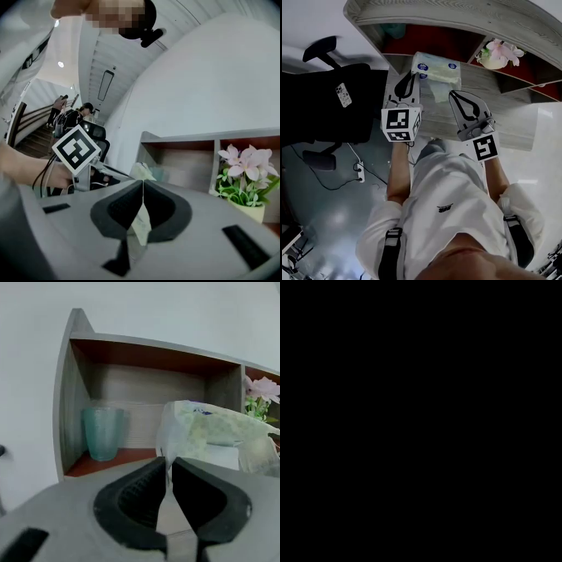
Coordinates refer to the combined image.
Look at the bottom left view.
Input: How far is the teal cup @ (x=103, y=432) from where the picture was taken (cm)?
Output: About 23.7cm.
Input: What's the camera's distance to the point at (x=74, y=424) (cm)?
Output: The point at (x=74, y=424) sits about 21.8cm away.
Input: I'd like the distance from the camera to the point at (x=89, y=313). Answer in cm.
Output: Depth: 25.5cm.
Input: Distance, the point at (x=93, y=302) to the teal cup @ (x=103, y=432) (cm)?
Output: 34.5cm
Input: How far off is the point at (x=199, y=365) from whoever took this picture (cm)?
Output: It's about 21.8cm away.
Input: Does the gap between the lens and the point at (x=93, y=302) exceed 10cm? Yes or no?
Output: yes
